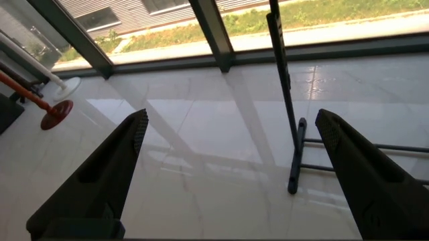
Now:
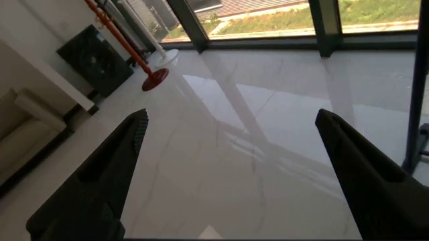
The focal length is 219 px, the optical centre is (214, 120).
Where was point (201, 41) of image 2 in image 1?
[104, 67]
